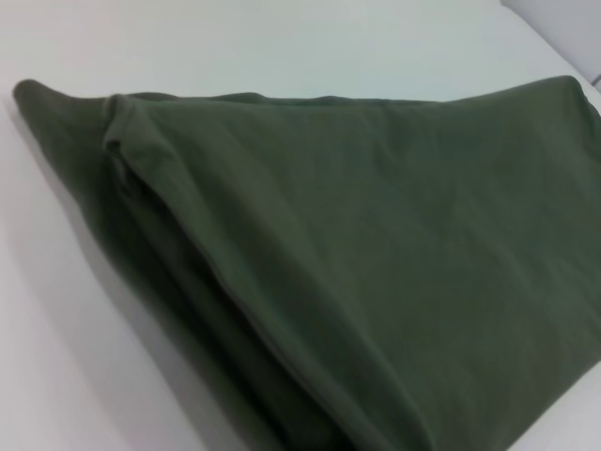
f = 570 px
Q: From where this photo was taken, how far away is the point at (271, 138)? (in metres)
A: Estimated at 0.307 metres.
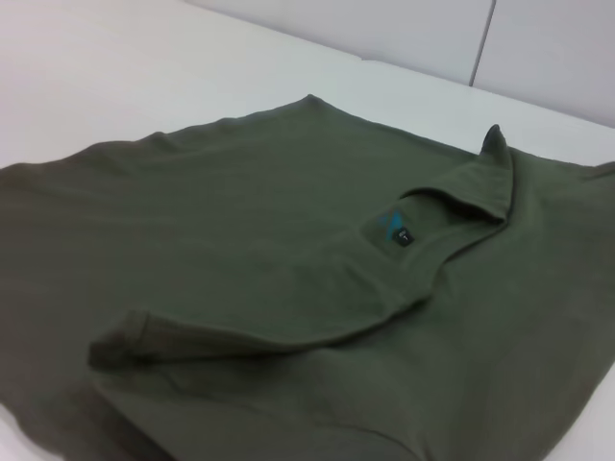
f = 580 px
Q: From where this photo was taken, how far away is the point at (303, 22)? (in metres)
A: Estimated at 1.059 metres.
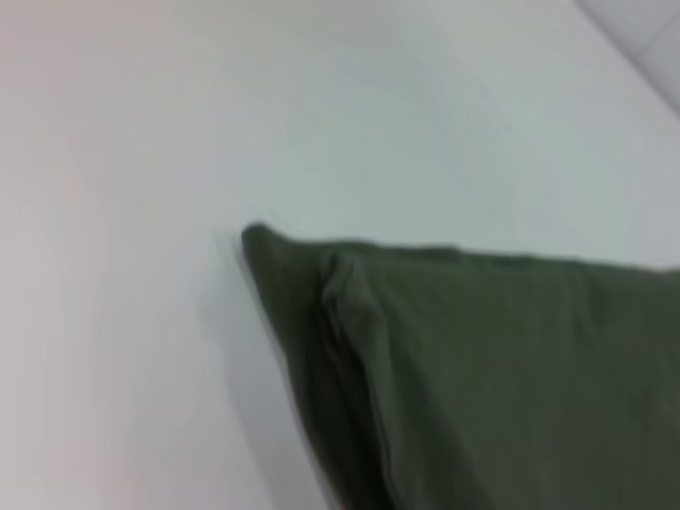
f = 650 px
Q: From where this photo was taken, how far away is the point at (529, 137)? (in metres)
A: Estimated at 0.573 metres.
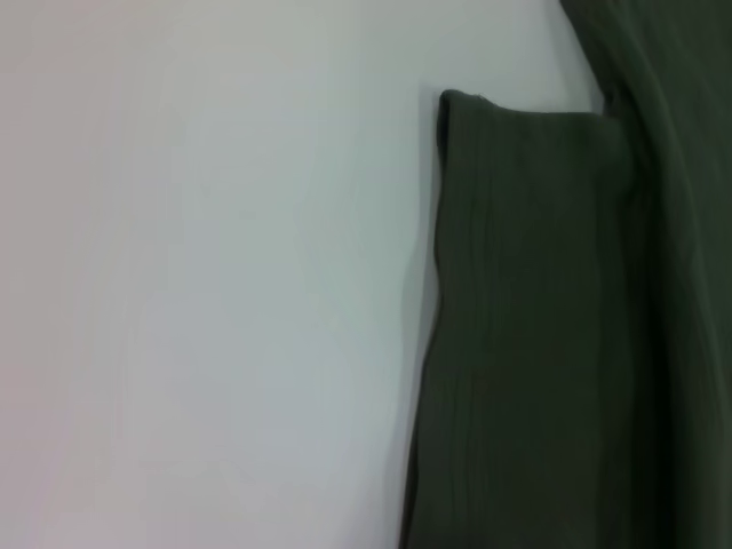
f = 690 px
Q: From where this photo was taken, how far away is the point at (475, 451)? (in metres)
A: Estimated at 0.211 metres.
